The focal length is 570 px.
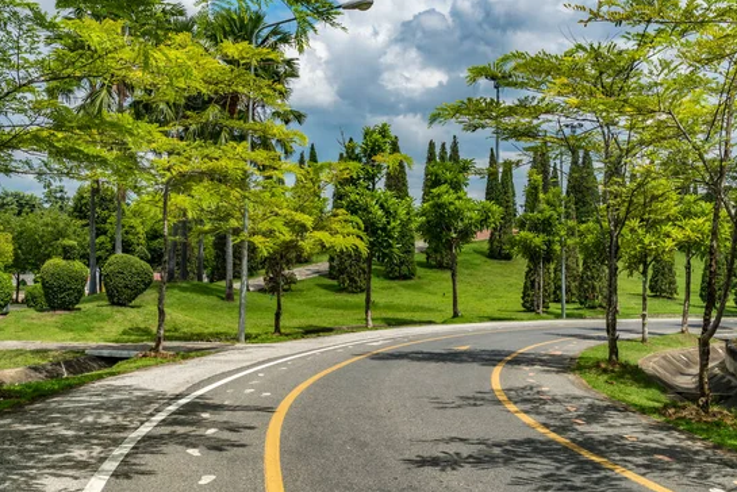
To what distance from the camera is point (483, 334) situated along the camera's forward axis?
23739mm

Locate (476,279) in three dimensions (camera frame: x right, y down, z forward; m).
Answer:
(11.90, 3.64, 62.34)

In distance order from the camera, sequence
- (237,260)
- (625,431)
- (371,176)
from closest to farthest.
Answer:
1. (625,431)
2. (371,176)
3. (237,260)

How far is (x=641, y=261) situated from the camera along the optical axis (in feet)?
75.4

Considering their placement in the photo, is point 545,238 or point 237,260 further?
point 237,260

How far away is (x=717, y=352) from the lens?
22731 millimetres

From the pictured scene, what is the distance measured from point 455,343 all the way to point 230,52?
11.5 m

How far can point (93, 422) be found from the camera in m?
6.77

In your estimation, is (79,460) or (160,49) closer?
(79,460)

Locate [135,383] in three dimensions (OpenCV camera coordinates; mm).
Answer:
(-4019, 2373, 9983)

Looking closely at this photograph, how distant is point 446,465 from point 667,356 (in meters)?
17.8

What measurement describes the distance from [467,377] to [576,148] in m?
7.67

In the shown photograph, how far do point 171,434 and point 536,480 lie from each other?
12.5ft

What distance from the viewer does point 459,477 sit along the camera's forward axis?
4917 millimetres

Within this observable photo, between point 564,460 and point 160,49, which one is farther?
point 160,49

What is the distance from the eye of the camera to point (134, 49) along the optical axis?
7.12m

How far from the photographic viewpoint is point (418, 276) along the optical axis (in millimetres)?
61093

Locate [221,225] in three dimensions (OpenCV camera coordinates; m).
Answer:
(-5.27, -0.75, 20.49)

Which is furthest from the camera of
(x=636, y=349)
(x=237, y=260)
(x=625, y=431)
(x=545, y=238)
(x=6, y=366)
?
(x=237, y=260)

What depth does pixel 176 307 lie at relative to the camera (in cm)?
3117

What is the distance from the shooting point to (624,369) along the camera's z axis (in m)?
13.9

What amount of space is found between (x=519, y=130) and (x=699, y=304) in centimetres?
4692

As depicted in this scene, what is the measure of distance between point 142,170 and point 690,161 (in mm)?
10508
